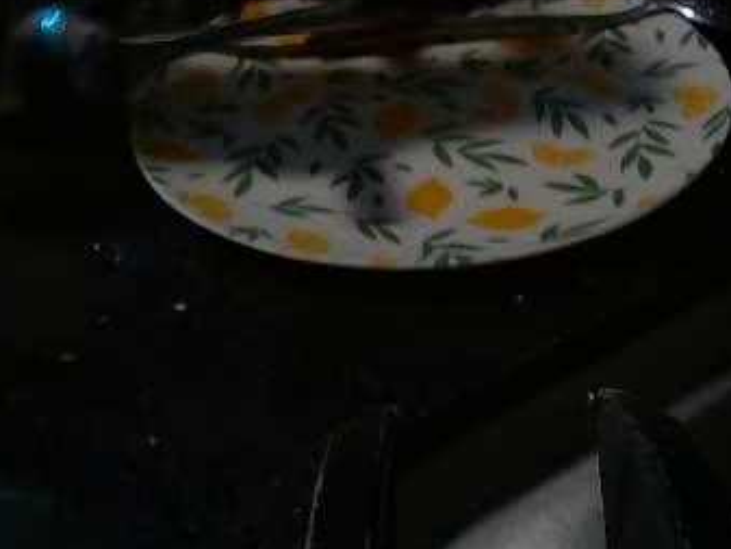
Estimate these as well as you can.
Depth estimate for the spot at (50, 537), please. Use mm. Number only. 179
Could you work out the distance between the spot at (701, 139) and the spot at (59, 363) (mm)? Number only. 194
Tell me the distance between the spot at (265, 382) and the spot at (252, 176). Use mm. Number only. 83
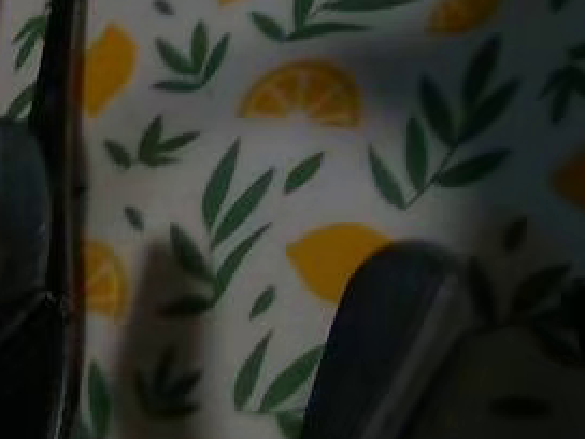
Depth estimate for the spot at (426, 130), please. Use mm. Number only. 152
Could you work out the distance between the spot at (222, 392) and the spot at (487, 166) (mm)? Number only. 57
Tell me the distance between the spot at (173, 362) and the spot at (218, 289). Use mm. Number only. 15
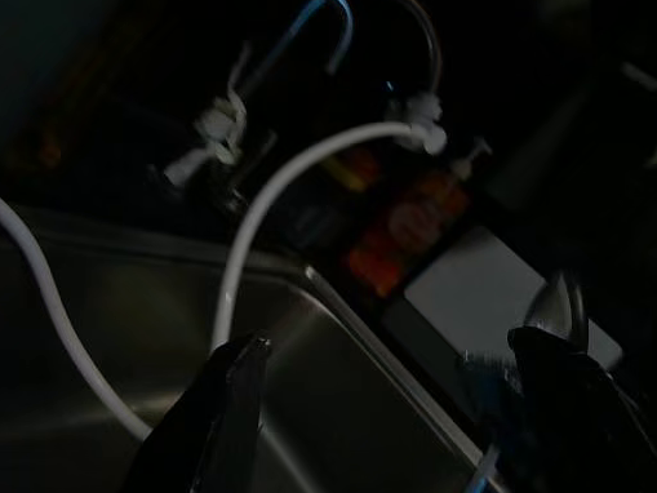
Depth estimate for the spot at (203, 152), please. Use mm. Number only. 448
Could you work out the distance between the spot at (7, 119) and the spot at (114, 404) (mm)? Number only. 168
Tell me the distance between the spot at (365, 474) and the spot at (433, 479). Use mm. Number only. 75
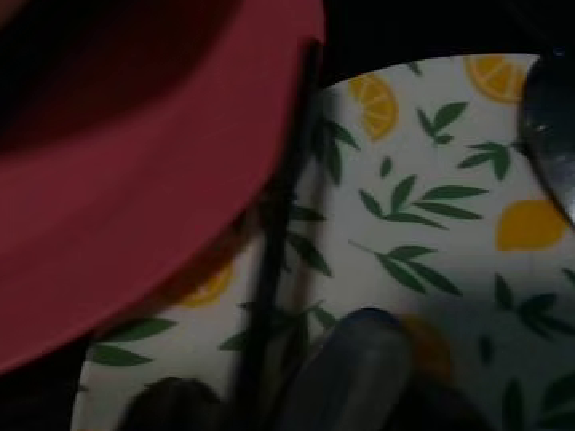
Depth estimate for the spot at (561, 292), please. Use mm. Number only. 134
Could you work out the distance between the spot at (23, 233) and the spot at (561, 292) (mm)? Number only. 113
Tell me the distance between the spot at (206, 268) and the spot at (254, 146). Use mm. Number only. 29
